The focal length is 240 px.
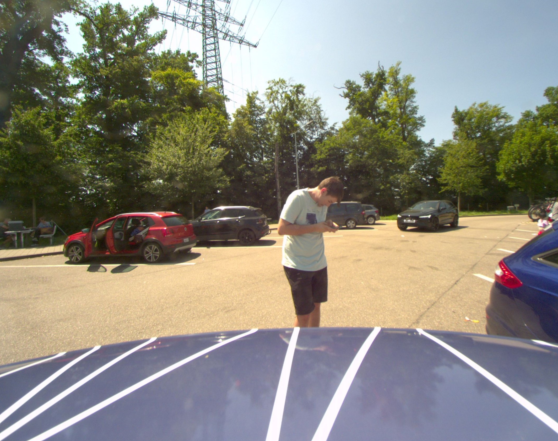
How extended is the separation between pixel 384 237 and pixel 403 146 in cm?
2330

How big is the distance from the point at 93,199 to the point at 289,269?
76.3 feet

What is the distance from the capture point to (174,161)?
52.0 feet

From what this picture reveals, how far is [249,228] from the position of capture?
962cm

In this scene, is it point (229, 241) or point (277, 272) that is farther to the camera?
point (229, 241)

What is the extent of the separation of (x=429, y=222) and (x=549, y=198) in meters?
43.0

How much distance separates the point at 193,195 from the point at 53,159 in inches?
292

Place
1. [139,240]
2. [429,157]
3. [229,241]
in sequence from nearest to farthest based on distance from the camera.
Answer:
[139,240] < [229,241] < [429,157]

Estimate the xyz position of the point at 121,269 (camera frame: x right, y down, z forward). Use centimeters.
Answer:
(-447, 138, 734)

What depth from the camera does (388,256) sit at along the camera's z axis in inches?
286

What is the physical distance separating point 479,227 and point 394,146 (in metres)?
17.9

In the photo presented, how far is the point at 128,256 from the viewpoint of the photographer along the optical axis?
291 inches

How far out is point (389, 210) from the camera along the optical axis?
32879 mm

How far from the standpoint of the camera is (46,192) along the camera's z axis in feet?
43.1

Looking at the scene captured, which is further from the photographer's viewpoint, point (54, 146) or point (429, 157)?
point (429, 157)

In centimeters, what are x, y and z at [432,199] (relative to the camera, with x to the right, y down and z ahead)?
(2218, -297, 3244)

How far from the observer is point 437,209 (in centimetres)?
1293

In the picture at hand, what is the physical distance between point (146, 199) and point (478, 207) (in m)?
45.1

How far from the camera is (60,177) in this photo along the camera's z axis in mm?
13200

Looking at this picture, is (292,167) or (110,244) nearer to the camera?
(110,244)

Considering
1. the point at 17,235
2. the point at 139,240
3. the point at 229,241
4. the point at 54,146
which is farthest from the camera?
the point at 54,146

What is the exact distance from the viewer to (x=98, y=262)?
334 inches

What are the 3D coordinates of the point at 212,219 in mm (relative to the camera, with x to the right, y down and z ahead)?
(-2974, -69, 11300)
